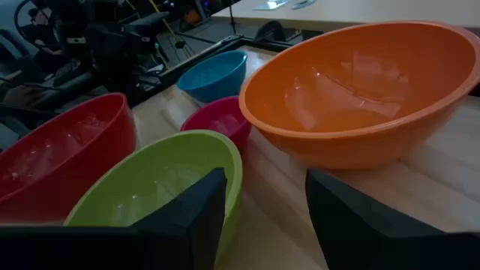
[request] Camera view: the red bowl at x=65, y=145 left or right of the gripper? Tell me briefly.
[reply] The red bowl at x=65, y=145? left.
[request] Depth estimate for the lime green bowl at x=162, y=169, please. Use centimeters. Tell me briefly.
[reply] 29.9 centimetres, roughly.
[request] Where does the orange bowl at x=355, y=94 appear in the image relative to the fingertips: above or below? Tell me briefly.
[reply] In the image, the orange bowl at x=355, y=94 is above the fingertips.
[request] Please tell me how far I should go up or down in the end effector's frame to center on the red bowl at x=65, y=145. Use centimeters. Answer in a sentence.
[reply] Move the gripper 10.7 centimetres down.
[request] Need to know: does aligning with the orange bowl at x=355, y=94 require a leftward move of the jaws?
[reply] No
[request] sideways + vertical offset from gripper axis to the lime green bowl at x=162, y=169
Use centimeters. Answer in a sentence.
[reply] Go 10.8 centimetres left and 8.8 centimetres down.
